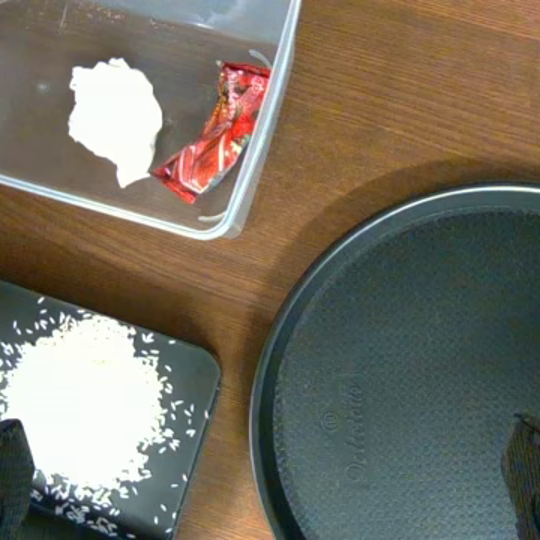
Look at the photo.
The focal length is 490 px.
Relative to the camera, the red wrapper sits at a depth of 37.5 cm.
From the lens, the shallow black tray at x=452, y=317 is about 37.2 cm away.
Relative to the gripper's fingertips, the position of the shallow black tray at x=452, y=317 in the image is higher.
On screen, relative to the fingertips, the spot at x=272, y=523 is lower.
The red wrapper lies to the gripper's left.
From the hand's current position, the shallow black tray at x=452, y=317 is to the right.
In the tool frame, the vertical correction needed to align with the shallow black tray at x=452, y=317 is 12.3 cm down.
